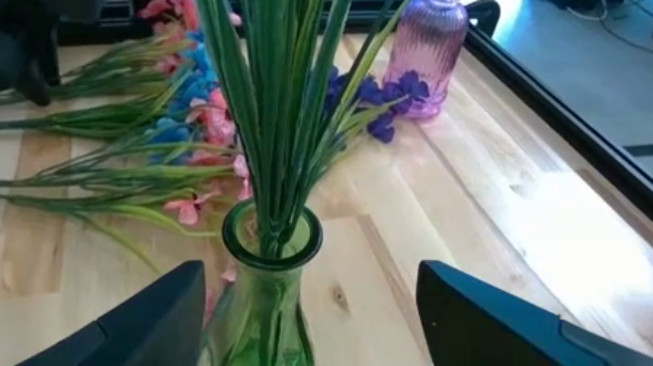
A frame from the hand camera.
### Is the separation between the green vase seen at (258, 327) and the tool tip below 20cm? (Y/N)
Y

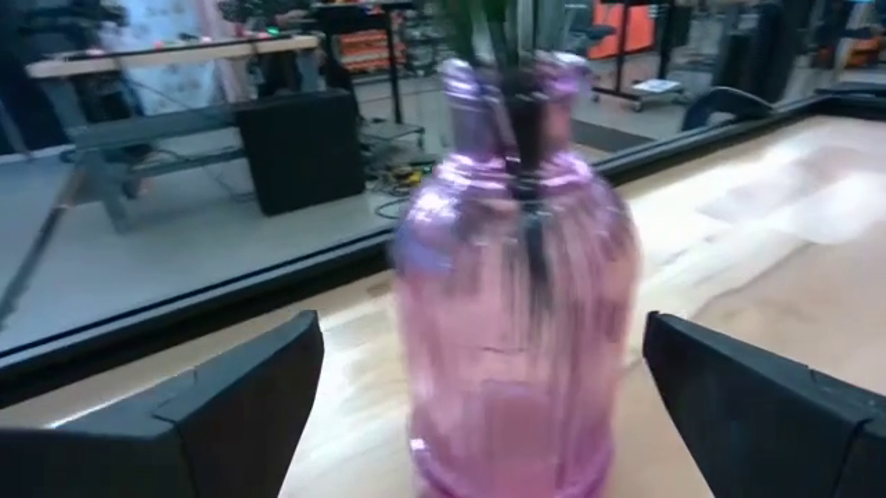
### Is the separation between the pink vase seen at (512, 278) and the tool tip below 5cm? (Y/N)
Y

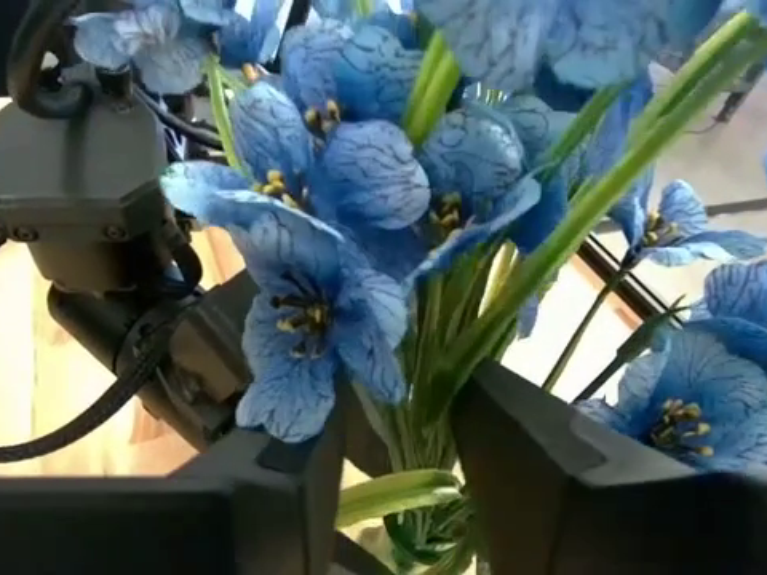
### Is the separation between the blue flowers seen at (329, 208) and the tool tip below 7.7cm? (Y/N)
Y

